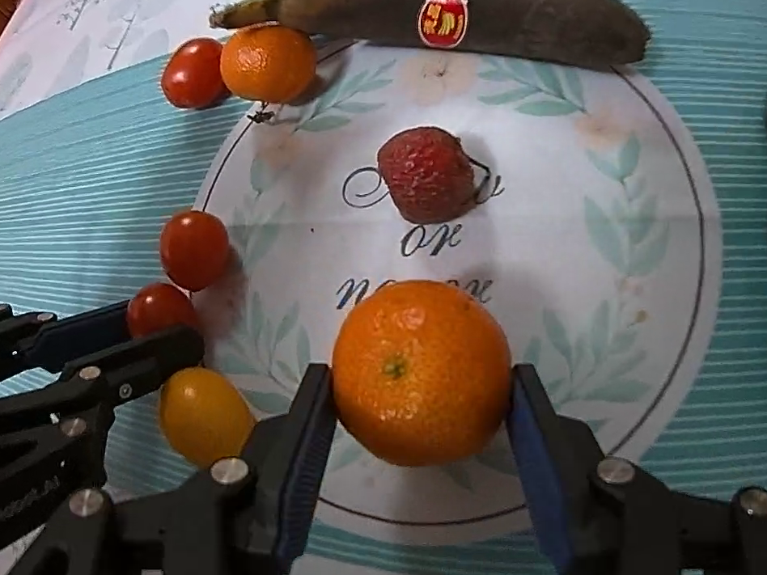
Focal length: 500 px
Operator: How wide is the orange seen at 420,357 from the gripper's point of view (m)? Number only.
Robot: 0.040
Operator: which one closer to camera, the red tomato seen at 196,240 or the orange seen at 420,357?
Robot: orange
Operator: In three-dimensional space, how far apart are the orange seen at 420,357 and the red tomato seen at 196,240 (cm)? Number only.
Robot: 10.9
